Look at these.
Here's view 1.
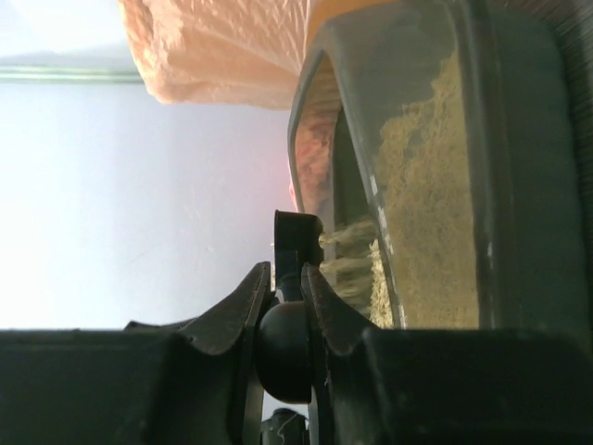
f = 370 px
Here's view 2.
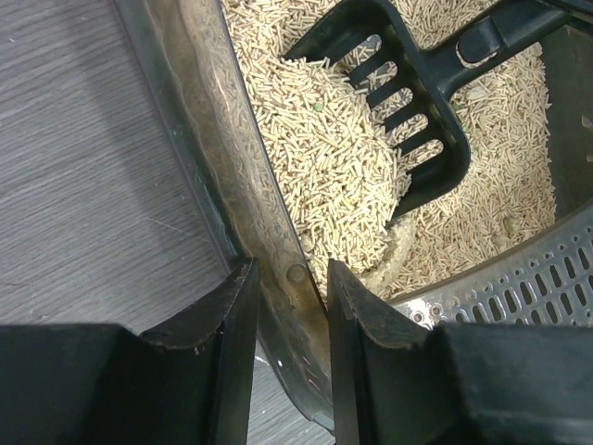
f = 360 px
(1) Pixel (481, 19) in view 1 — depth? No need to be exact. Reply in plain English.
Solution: Depth: 6 inches.
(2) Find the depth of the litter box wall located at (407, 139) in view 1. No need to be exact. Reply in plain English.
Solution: Somewhere near 6 inches.
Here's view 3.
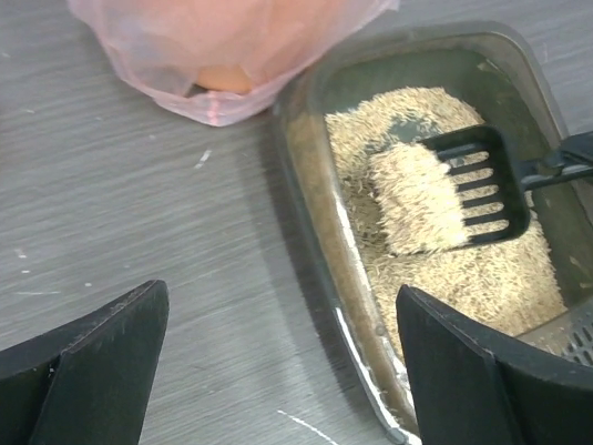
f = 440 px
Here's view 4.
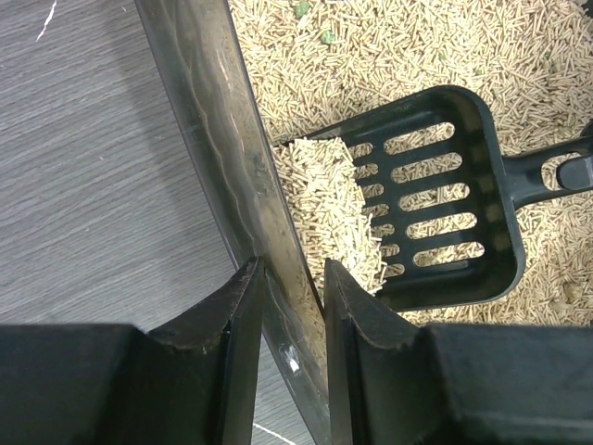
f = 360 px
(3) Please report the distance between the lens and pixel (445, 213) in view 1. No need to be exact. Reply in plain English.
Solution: I'd say 6 inches.
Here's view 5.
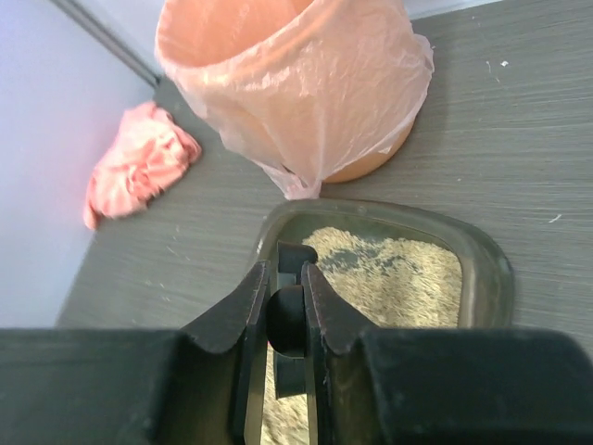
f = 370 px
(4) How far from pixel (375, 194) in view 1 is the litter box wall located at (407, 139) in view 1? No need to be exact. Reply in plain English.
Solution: roughly 1 inch
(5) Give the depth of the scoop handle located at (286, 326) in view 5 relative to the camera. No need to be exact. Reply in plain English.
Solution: The depth is 5 inches.
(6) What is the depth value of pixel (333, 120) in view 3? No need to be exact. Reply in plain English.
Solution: The camera is 18 inches from pixel (333, 120) in view 3.
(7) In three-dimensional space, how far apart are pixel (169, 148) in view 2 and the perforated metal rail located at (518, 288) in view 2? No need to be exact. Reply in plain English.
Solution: Looks like 8 inches.
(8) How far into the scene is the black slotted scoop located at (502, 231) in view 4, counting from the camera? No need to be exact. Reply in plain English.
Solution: Depth: 7 inches.
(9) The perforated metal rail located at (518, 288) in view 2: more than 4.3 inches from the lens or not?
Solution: yes
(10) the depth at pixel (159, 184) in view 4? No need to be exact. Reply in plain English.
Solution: Somewhere near 8 inches.
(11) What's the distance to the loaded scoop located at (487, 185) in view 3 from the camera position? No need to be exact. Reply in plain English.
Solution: Close to 14 inches.
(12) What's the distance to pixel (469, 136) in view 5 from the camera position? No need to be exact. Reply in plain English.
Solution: That's 17 inches.
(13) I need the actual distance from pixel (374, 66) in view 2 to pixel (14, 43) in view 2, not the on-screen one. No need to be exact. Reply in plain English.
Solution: They're about 7 inches apart.
